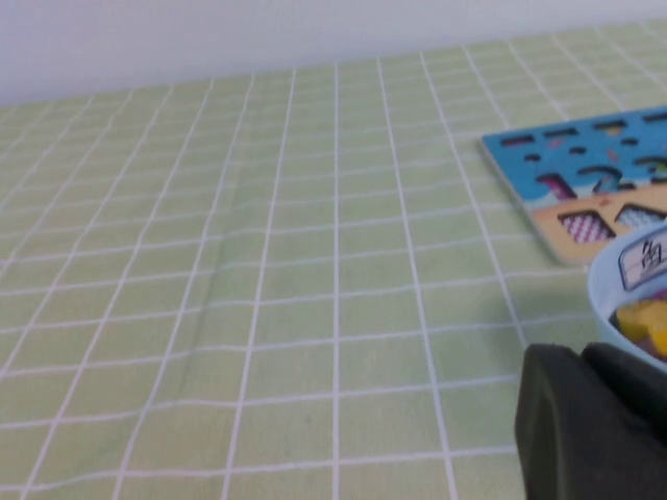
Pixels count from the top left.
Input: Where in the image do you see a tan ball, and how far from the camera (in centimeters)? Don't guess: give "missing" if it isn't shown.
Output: missing
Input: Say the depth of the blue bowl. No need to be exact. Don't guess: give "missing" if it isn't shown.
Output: 30 cm.
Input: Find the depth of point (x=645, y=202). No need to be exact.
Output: 40 cm.
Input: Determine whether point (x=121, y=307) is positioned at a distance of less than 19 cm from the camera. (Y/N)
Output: N.
